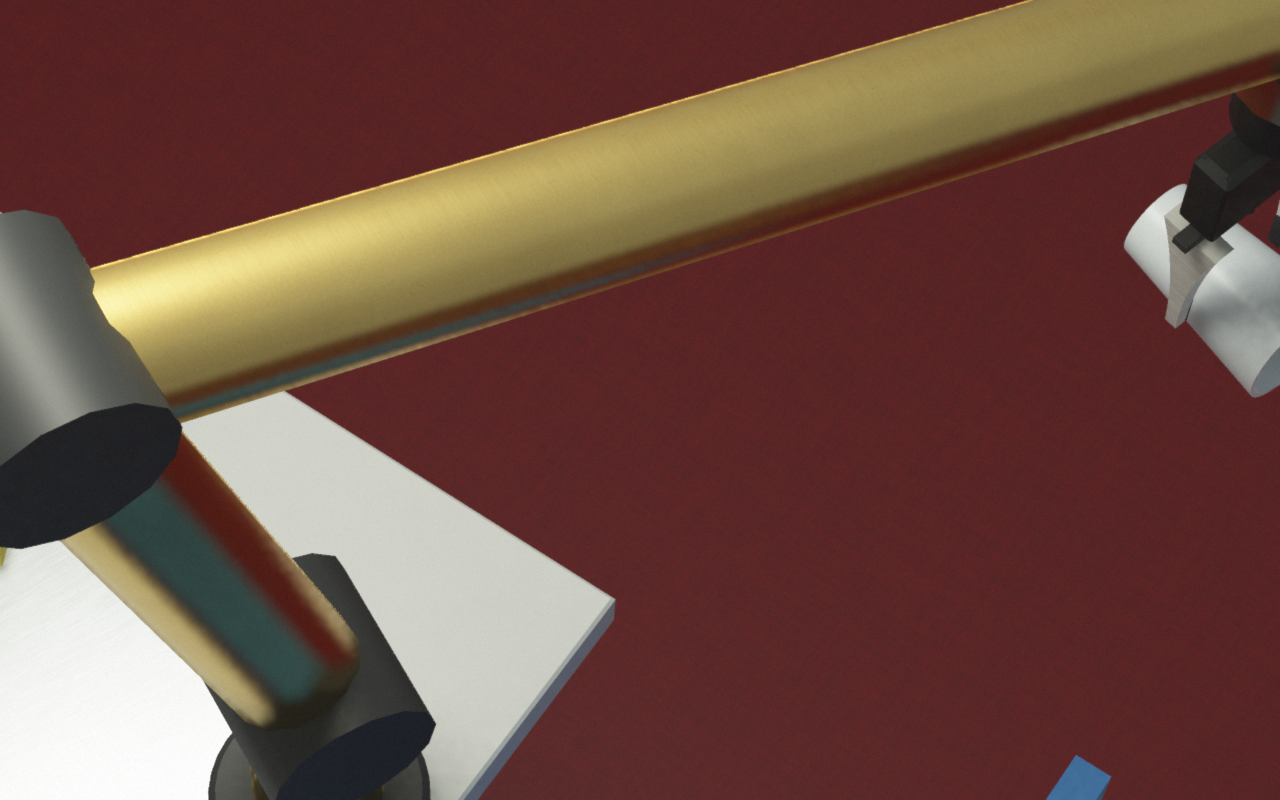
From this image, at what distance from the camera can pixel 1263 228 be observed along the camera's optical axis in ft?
9.925

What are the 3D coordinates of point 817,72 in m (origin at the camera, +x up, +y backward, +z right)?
(0.137, -1.518, 0.074)

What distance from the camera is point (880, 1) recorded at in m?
3.118

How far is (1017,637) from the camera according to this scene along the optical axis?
2.834m

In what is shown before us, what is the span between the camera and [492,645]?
1915 mm

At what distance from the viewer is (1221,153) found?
1.768m

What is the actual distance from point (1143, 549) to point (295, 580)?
1.403 meters

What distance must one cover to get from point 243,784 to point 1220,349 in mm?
556

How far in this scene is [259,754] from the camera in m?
1.684

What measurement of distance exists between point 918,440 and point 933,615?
0.155m

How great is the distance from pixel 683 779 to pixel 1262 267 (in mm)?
986

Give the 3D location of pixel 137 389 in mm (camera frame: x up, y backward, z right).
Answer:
(4, -1317, -183)

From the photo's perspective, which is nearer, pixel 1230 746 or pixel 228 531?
pixel 228 531

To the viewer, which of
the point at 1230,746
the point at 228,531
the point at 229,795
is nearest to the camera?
the point at 228,531

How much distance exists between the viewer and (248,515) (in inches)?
60.00

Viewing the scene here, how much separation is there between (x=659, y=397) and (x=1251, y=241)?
3.487ft

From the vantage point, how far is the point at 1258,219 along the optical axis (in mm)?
3029

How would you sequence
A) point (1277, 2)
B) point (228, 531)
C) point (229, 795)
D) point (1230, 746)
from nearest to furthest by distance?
point (228, 531)
point (1277, 2)
point (229, 795)
point (1230, 746)

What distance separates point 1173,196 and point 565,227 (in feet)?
1.906

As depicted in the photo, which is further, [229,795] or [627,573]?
[627,573]

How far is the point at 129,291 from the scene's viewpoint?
53.01 inches

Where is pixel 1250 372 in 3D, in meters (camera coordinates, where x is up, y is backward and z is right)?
(0.014, -1.890, 0.318)
